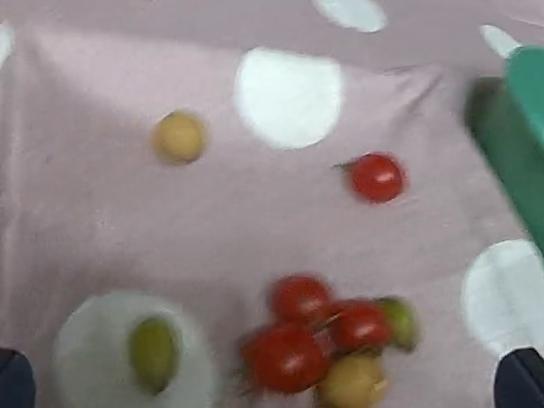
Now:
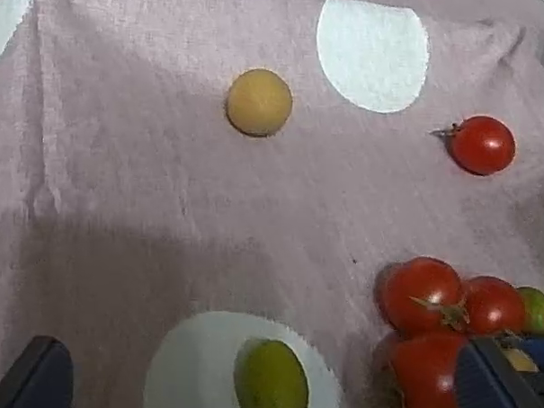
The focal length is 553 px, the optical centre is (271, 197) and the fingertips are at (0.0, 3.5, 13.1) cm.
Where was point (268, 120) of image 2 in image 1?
[186, 152]
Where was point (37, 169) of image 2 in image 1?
[0, 181]
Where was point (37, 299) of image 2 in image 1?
out of view
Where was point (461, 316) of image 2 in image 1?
[325, 323]
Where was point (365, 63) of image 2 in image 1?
[281, 105]
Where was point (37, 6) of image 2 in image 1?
[14, 53]
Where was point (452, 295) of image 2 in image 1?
[322, 305]
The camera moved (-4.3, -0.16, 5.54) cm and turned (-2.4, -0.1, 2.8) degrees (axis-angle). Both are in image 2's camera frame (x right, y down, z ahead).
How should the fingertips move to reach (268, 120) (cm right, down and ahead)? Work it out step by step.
Match in image 1: (186, 152)
Lens distortion: small
Without the rotation = (186, 152) rotated by (2.4, 0.1, -2.8) degrees = (184, 133)
Shift in x = 184 − 268 = -84 px
Pixels from centre = 184 − 271 = -87 px
Depth = (focal length × move right − pixels from centre × move ahead) ÷ shift = (553 × (-4.3) − (-87) × 5.54) ÷ (-84) = (-2377.9 − (-481.98)) ÷ (-84) = -1895.92 ÷ (-84) = 22.6 cm
Right of the camera = (x − centre x) × depth ÷ focal length = (268 − 271) × 22.6 ÷ 553 = -0.1 cm
Down from the camera = (y − centre y) × depth ÷ focal length = (120 − 197) × 22.6 ÷ 553 = -3.1 cm
From the fingertips = (right, down, depth) − fingertips = (-0.1, -3.1, 22.6) − (0.0, 3.5, 13.1) = (-0.1, -6.6, 9.5) cm
Between the fingers? no
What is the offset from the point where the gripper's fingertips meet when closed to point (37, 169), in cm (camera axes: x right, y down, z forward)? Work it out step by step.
Match in image 1: (0, 181)
Lens distortion: too large to triangulate
Estimated depth ≈ 14.9 cm
Right of the camera ≈ -6.7 cm
Down from the camera ≈ -0.8 cm
From the fingertips = (right, down, depth) − fingertips = (-6.7, -0.8, 14.9) − (0.0, 3.5, 13.1) = (-6.7, -4.3, 1.8) cm
Between the fingers? no
